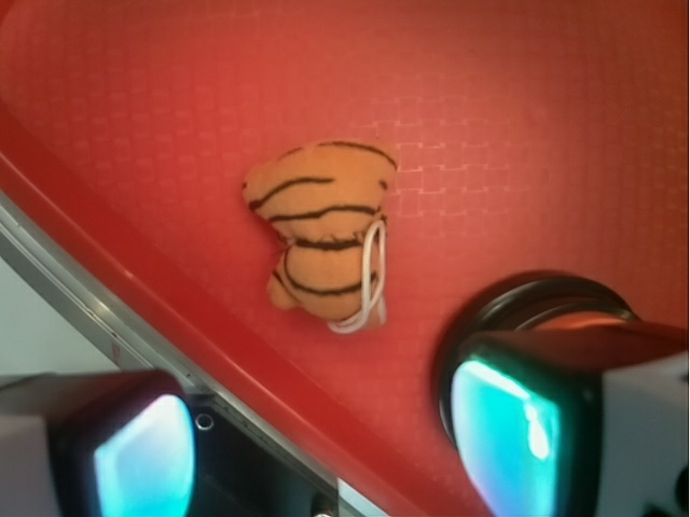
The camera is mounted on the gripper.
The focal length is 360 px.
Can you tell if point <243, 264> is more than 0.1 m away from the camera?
yes
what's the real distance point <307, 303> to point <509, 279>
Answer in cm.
8 cm
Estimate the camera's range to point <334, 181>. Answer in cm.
10 cm
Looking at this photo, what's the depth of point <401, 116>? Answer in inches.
5 in
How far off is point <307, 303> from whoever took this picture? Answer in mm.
108 mm
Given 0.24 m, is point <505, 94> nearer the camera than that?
yes
